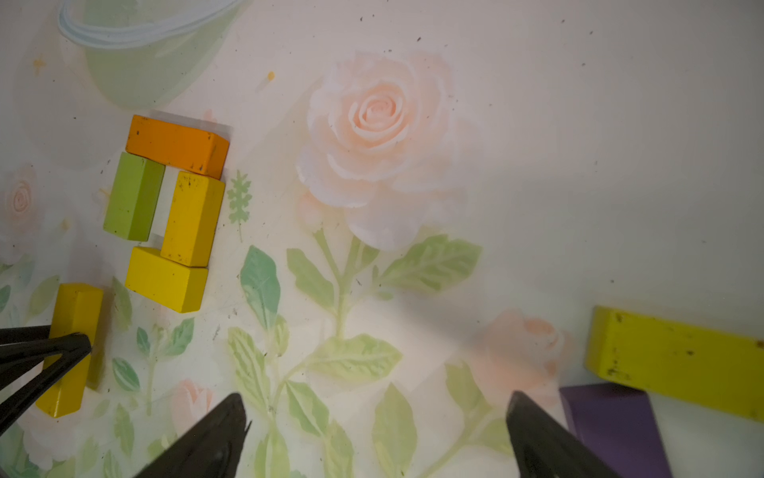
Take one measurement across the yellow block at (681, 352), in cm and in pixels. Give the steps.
True size ≈ 2.9 cm
Endpoints: (672, 396), (687, 325)
Size in the image = √((687 - 672)² + (396 - 325)²) = 73 px
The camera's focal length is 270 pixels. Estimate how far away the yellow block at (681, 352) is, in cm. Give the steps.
Distance from the camera = focal length · true size / size in the image = 270 · 2.9 / 73 = 10.7 cm
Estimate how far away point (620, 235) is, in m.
0.13
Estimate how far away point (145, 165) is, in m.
0.20
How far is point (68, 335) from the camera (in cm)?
20.3
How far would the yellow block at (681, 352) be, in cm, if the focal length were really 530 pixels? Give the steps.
Distance from the camera = focal length · true size / size in the image = 530 · 2.9 / 73 = 21.1 cm
